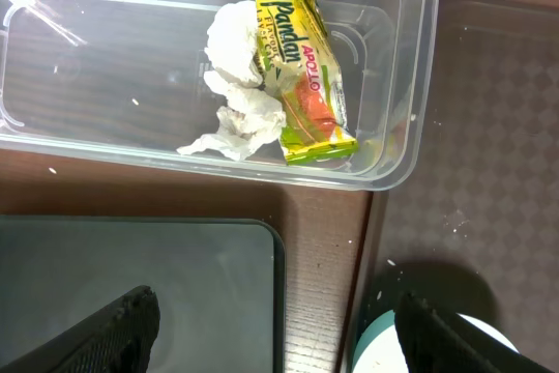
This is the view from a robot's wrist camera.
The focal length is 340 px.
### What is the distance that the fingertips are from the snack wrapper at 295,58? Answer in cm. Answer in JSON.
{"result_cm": 19.2}

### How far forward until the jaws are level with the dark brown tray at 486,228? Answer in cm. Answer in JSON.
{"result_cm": 14.8}

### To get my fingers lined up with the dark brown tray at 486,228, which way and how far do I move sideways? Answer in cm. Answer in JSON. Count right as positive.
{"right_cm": 16.4}

